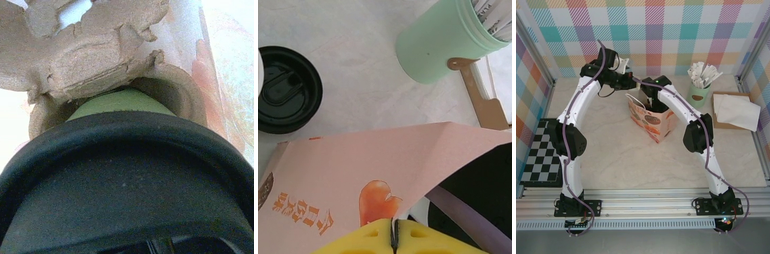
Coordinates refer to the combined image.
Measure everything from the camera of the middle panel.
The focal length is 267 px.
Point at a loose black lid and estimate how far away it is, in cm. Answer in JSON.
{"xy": [284, 99], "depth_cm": 29.8}
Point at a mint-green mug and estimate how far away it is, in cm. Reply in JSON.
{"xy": [448, 42], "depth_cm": 36.5}
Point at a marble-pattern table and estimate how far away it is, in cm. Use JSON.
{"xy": [356, 52], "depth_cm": 40.2}
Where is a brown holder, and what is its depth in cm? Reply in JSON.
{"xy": [479, 99], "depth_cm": 51.4}
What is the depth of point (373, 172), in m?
0.128
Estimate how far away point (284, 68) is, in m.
0.299
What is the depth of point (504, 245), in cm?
7.9
